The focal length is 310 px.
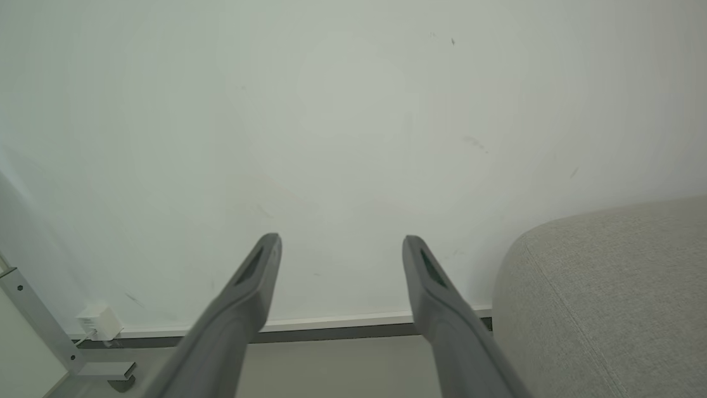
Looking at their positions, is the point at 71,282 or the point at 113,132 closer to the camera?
the point at 113,132

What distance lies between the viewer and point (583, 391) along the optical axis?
251mm

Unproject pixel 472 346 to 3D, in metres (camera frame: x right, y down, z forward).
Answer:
(0.027, 0.033, 0.068)

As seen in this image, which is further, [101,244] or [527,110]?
[101,244]

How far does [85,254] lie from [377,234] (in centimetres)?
71.6

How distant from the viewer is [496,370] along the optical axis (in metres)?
0.062

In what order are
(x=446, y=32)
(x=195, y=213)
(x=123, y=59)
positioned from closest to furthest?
(x=446, y=32) → (x=123, y=59) → (x=195, y=213)

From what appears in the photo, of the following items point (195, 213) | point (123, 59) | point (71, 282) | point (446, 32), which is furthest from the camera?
point (71, 282)

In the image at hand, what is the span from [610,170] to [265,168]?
1.975ft

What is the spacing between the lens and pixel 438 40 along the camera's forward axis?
46.5 cm

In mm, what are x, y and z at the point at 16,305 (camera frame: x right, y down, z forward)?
(-721, 227, 598)

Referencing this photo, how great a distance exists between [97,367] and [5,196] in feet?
1.543

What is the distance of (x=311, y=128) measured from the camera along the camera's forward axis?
0.539 m

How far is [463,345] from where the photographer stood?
70 mm

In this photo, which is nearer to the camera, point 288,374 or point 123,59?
point 123,59

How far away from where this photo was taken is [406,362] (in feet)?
2.070

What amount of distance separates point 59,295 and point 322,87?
3.042 feet

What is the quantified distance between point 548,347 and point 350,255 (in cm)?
38.9

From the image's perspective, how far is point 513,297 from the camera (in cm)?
40.2

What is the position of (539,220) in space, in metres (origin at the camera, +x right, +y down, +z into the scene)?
(0.337, 0.039, 0.562)

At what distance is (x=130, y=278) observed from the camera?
732mm

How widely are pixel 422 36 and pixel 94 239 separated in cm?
83.0

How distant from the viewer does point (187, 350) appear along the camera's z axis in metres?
0.064
